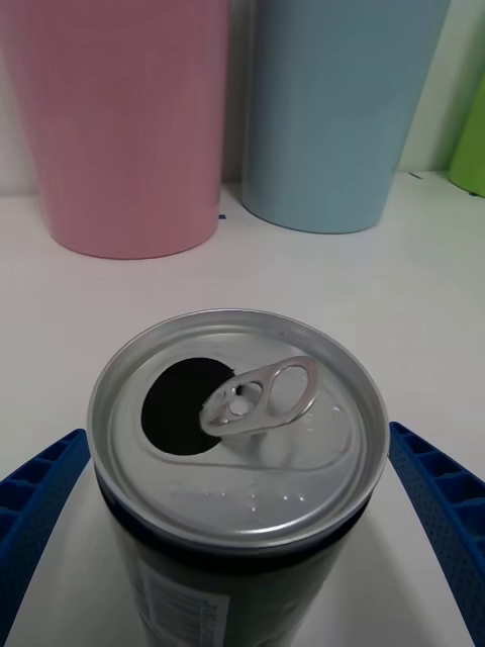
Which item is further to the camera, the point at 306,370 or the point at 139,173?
the point at 139,173

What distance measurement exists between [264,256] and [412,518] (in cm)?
22.4

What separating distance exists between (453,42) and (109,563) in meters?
0.60

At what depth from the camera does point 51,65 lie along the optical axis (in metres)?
0.23

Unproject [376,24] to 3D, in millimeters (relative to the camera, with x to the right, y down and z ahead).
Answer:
(93, -207, 271)

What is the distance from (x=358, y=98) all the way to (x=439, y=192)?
243 mm

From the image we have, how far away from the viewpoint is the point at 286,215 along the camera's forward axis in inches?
14.47

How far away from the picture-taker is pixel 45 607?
130 millimetres

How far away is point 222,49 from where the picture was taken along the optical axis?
0.883ft

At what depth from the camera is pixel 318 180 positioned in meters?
0.34

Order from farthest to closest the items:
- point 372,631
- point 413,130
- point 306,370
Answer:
point 413,130
point 372,631
point 306,370

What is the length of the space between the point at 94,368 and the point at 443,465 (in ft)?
0.56

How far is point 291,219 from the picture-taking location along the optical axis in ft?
1.20

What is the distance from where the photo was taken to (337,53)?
0.28 metres

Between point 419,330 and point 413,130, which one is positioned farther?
point 413,130

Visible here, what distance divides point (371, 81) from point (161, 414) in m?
0.32

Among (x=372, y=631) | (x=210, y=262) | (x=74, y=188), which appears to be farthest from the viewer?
(x=210, y=262)

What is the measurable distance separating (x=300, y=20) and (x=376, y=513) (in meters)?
0.32

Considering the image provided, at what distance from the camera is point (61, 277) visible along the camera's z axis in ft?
0.94

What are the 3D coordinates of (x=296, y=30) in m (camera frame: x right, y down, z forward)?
(0.040, -0.213, 0.284)

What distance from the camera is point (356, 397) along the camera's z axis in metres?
0.08

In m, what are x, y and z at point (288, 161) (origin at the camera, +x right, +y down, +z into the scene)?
(0.041, -0.141, 0.340)

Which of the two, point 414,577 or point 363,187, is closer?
point 414,577
